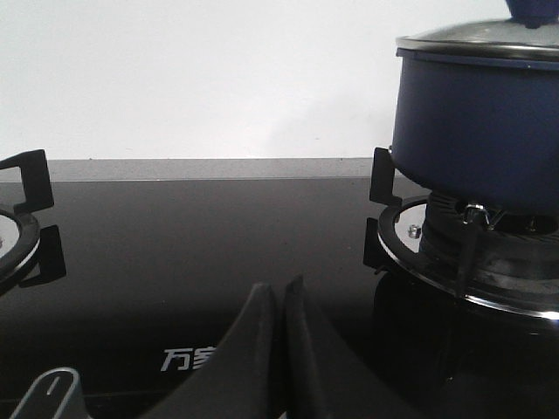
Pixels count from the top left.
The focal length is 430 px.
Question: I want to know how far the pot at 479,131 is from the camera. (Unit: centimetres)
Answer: around 24.5 centimetres

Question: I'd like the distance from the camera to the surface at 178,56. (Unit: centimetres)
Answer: around 50.8 centimetres

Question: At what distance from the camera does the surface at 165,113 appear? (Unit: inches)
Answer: around 20.9 inches

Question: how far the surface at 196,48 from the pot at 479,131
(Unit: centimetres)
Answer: around 36.2 centimetres

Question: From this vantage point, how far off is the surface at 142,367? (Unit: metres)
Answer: around 0.224 metres

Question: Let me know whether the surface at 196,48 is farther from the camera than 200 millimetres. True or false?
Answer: true

